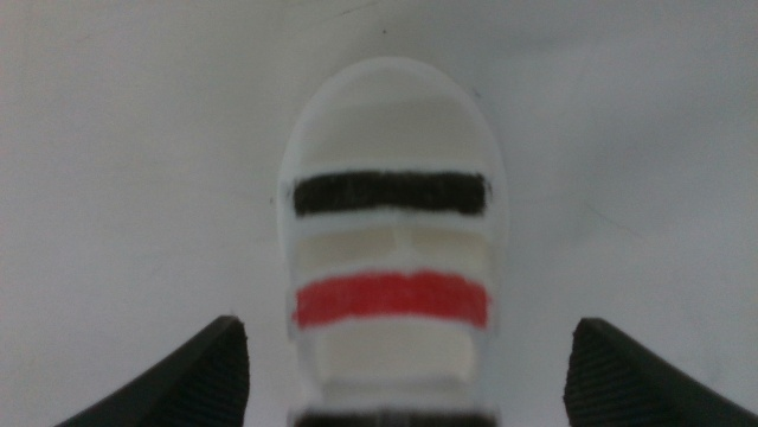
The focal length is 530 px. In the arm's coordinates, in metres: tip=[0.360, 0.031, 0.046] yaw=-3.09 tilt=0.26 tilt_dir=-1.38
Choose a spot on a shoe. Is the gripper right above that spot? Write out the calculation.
Shoe: pixel (391, 261)
Spot straight below the gripper: (404, 360)
Offset right in the image ≈ -0.002 m
Offset up in the image ≈ 0.024 m
Image right, in the arm's axes = (cos(yaw), sin(yaw)) = (cos(-3.09), sin(-3.09)) = (-0.999, -0.052)
Image up, in the arm's axes = (-sin(yaw), cos(yaw)) = (0.052, -0.999)
Move = offset right · image right + offset up · image up = -0.002 · (-0.999, -0.052) + 0.024 · (0.052, -0.999) = (0.003, -0.024) m
New position = tip + move = (0.360, 0.031) + (0.003, -0.024) = (0.363, 0.007) m
Length of the move = √(0.003² + (-0.024)²) = 0.024 m
Lined up (within 0.02 m)? 0.024 ≥ 0.02, so no
